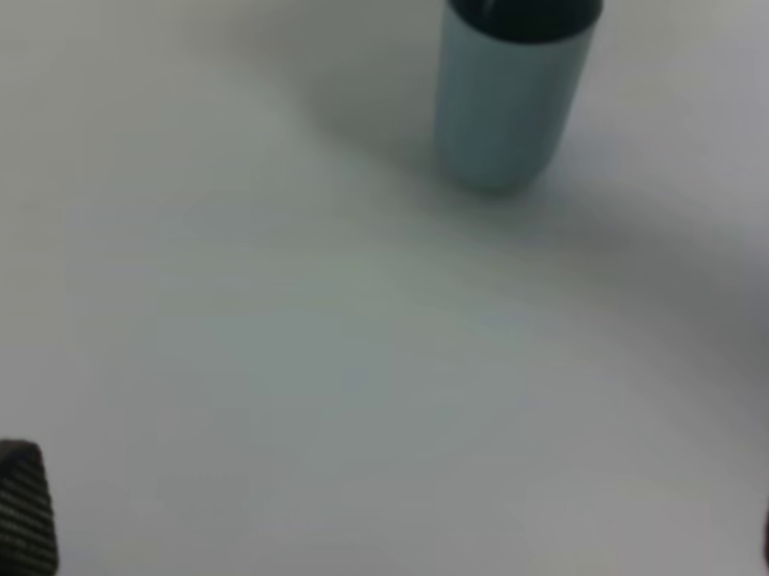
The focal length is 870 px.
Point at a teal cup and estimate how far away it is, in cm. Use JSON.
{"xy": [517, 70], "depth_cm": 36.3}
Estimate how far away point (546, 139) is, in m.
0.404
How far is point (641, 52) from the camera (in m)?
0.491
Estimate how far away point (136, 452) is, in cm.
33.6
